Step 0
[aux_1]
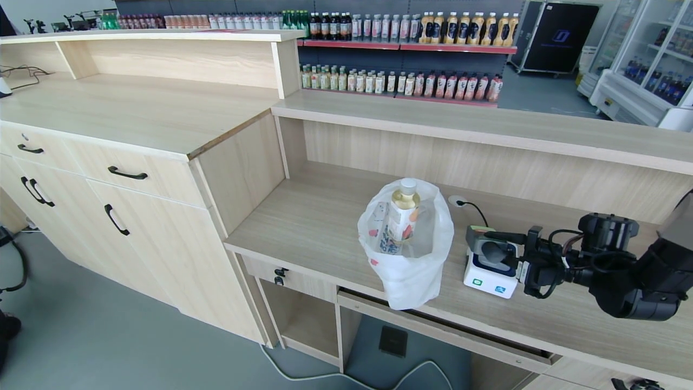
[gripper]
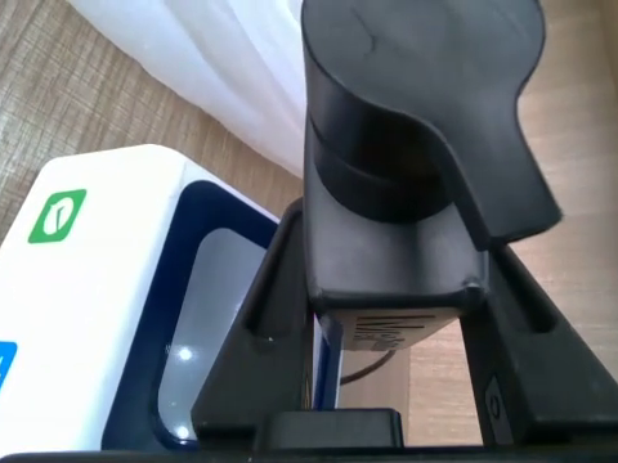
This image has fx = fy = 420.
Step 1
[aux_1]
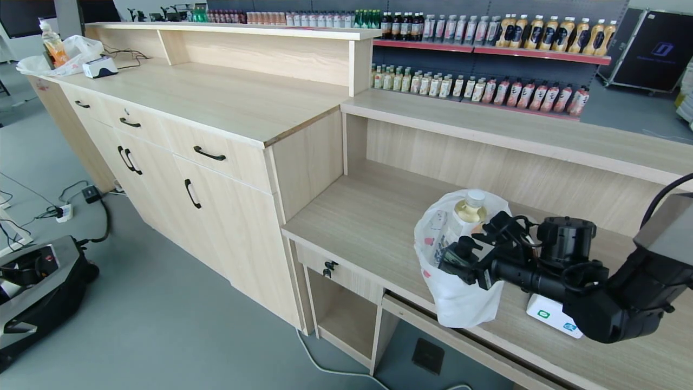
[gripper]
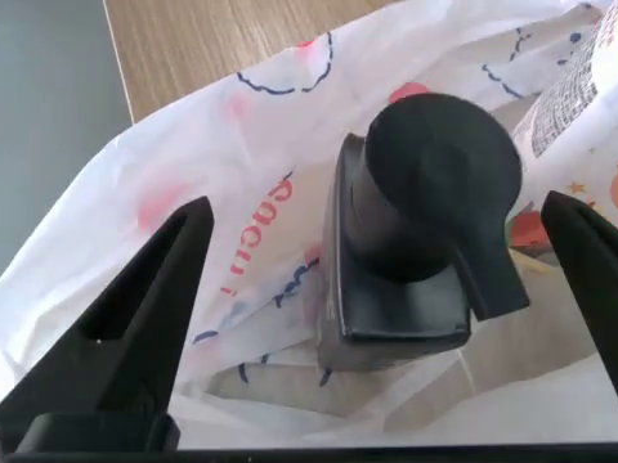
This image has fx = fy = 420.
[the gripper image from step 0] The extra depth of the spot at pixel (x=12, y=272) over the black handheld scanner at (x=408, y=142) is 2.6in.
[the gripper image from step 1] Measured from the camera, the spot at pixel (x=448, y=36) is 7.5in away.
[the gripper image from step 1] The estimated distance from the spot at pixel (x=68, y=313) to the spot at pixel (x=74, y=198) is 1.4in.
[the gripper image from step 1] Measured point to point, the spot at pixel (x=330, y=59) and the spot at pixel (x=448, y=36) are 2.5in apart.
